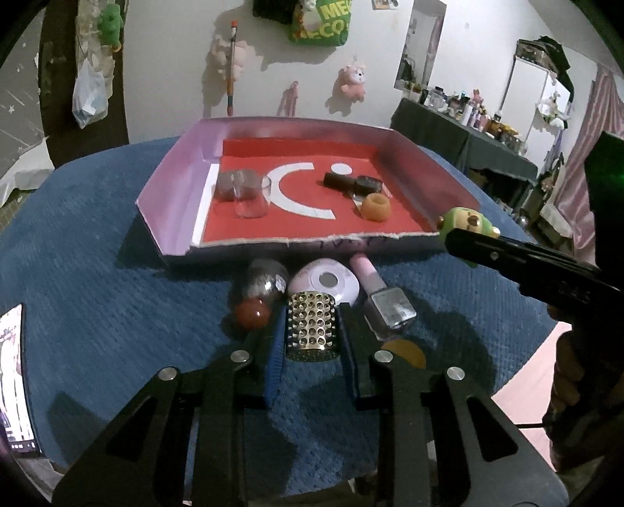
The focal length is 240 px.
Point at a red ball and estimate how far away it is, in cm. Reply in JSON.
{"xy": [252, 314], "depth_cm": 14.6}
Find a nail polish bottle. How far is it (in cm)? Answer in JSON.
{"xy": [380, 300], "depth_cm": 17.0}
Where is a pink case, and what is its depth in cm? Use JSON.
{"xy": [326, 282], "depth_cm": 17.0}
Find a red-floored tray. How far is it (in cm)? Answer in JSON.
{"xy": [172, 187], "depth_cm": 20.3}
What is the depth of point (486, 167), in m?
1.140
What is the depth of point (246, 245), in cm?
16.3
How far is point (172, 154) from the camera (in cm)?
20.0
